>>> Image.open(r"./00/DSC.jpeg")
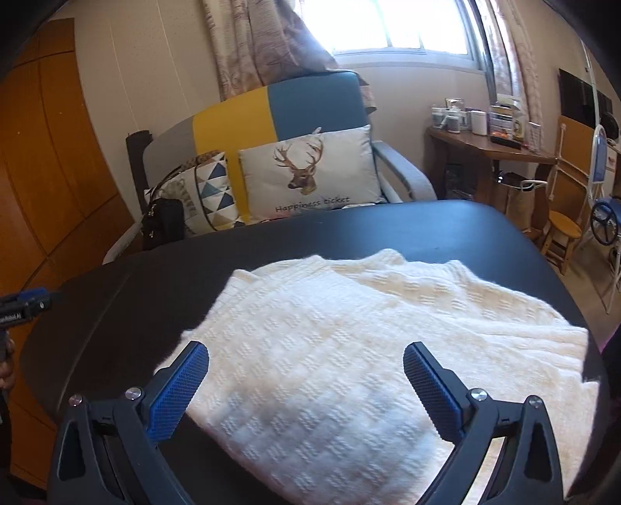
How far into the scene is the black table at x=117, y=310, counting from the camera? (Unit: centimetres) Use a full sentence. From the viewpoint of this photo, the black table at x=117, y=310 is 41.4 centimeters away.
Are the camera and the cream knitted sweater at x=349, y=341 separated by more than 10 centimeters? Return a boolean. True
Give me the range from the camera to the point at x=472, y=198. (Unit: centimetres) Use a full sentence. From the lens, the point at x=472, y=198 is about 91.1 centimeters away.
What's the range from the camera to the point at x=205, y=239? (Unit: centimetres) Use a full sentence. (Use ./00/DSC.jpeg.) From where the picture was taken, the point at x=205, y=239 is about 53.3 centimeters away.
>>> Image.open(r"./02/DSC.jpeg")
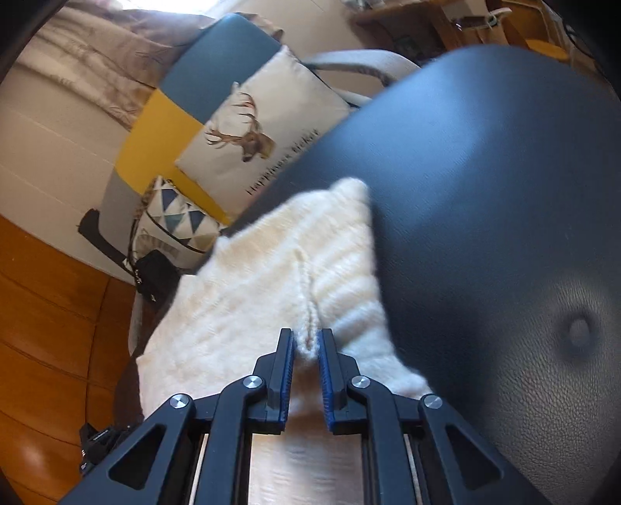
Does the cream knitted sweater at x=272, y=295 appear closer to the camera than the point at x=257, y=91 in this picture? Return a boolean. True
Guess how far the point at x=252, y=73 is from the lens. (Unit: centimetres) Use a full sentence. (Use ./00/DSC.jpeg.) The camera sees the point at x=252, y=73 at a depth of 80.4 centimeters.
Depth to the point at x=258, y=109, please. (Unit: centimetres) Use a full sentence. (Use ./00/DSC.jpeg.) The z-distance from the camera to the point at x=258, y=109 is 83.0 centimeters.
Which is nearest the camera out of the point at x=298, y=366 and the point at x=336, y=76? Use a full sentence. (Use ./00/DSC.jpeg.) Looking at the point at x=298, y=366 and the point at x=336, y=76, the camera sits closer to the point at x=298, y=366.
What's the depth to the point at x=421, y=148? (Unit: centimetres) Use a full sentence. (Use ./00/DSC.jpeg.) Along the camera's viewing axis, the point at x=421, y=148 is 106.0 centimeters out.
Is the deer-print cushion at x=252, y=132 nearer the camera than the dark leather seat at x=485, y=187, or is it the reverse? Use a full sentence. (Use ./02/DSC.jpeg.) Measured from the camera, the closer of the deer-print cushion at x=252, y=132 and the dark leather seat at x=485, y=187 is the dark leather seat.
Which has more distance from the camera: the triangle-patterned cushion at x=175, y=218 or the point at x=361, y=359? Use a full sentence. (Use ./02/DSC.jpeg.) Of the point at x=361, y=359 and the triangle-patterned cushion at x=175, y=218, the one sitting further away is the triangle-patterned cushion at x=175, y=218.
